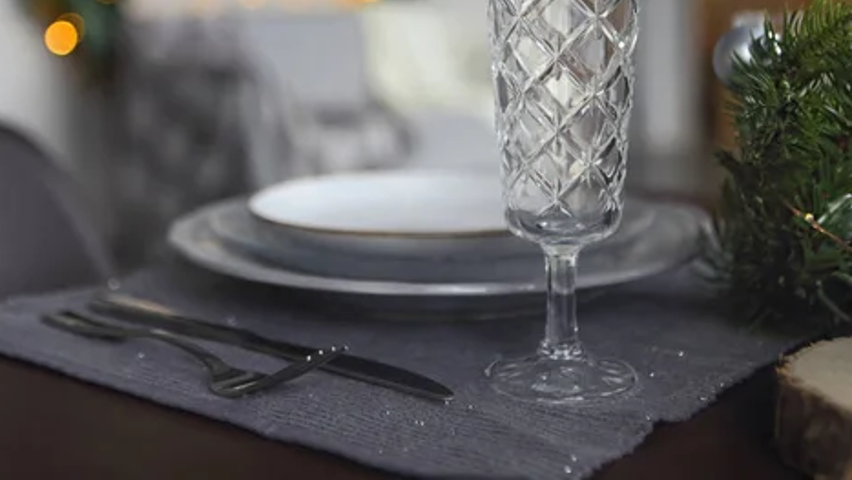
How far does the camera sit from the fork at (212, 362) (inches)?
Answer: approximately 31.3 in
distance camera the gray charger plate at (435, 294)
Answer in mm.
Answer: approximately 833 mm
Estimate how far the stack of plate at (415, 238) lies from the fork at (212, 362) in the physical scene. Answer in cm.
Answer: approximately 12.4 cm
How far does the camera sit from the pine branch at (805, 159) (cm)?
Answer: approximately 80.1 cm
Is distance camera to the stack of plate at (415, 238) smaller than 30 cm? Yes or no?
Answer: no
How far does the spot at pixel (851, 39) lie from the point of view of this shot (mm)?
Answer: approximately 784 mm
